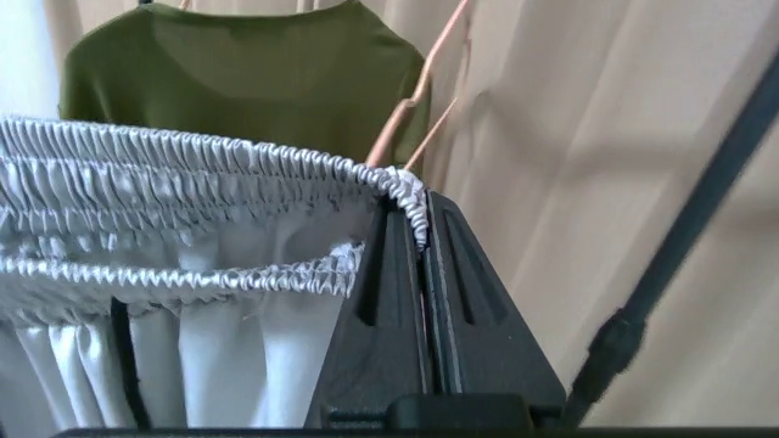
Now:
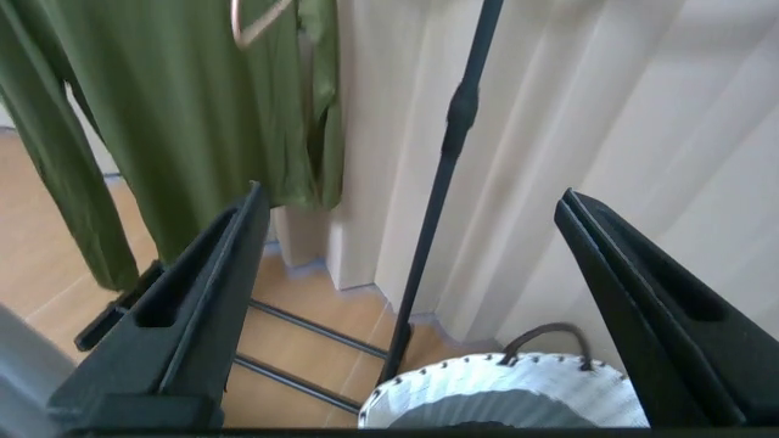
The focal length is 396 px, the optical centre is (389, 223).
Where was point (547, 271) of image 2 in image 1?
out of view
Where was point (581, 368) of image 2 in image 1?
out of view
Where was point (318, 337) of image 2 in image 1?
out of view
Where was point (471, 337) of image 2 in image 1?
out of view
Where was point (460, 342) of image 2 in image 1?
out of view
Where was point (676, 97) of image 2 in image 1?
out of view
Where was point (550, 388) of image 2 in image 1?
out of view
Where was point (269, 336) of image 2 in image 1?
out of view
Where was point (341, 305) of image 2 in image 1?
out of view
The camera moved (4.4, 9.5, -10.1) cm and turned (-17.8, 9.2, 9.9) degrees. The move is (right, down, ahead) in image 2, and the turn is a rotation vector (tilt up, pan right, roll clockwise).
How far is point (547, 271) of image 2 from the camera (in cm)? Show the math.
Same point in image 1: out of view, so can't triangulate
Depth by eye ≈ 93.3 cm
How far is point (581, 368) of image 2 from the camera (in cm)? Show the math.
Same point in image 1: out of view, so can't triangulate
Depth by eye ≈ 61.2 cm
